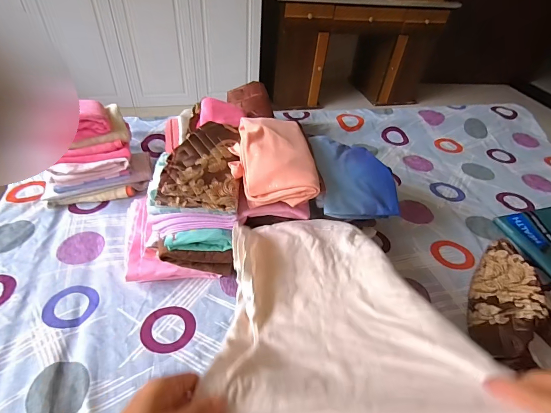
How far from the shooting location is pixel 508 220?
2.738 ft

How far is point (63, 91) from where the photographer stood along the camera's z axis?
1.62m

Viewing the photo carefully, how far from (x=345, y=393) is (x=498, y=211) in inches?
31.55

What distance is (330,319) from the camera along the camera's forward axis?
1.500 feet

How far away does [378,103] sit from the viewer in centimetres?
208.2

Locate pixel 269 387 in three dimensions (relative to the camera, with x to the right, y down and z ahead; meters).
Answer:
(-0.005, 0.166, 0.300)

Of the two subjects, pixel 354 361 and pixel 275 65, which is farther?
pixel 275 65

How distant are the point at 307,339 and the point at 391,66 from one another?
1918 millimetres

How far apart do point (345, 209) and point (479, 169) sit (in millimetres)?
632

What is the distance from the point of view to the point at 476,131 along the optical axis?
1.17 metres

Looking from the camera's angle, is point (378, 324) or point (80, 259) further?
point (80, 259)

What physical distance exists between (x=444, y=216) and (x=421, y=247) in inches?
5.65

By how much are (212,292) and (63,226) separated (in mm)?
394

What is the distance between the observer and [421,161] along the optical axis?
1.04 m

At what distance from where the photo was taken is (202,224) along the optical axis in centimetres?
62.6

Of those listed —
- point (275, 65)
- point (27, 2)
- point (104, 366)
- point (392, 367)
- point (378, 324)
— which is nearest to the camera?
point (392, 367)

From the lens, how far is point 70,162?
714 mm

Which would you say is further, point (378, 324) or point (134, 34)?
point (134, 34)

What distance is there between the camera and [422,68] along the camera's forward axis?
201.1cm

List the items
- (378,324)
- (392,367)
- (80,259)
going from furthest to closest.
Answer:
(80,259), (378,324), (392,367)

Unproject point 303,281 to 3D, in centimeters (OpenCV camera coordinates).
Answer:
(4.8, 12.6, 54.9)

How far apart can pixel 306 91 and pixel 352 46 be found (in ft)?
2.14

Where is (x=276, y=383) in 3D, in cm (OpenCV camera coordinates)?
(0.1, 16.7, 30.8)
